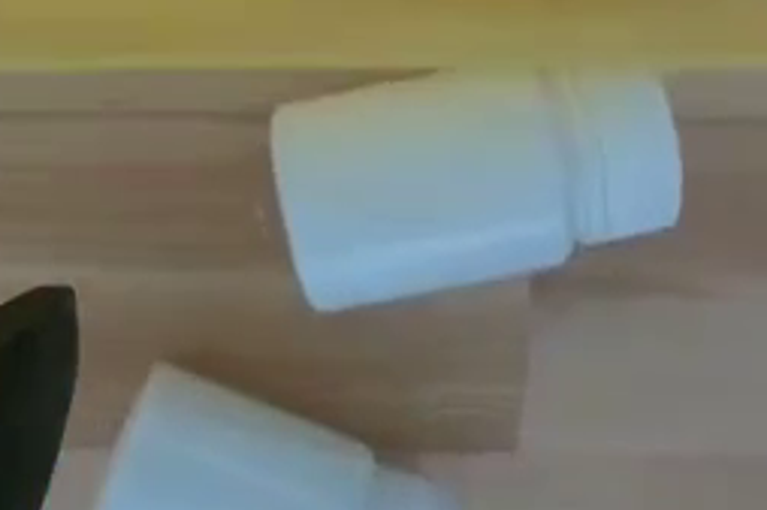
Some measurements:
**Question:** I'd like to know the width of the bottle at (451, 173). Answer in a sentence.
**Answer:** The width of the bottle at (451, 173) is 1.5 inches.

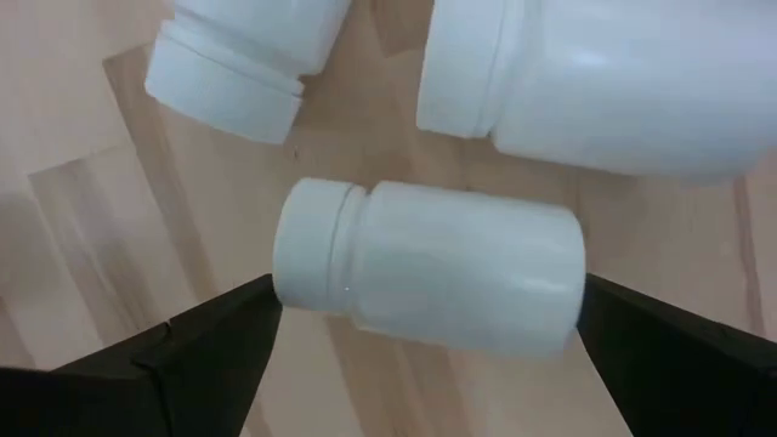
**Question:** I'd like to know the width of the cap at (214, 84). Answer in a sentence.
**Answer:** The width of the cap at (214, 84) is 0.7 inches.

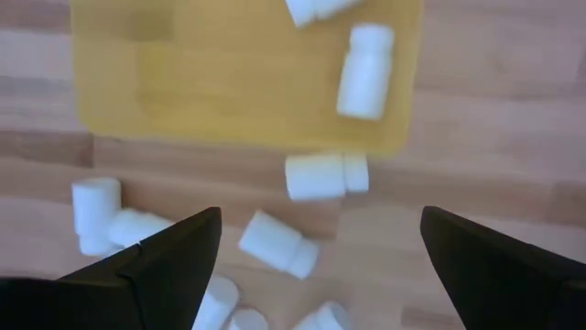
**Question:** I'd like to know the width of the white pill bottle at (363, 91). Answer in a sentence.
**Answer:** The width of the white pill bottle at (363, 91) is 1.5 inches.

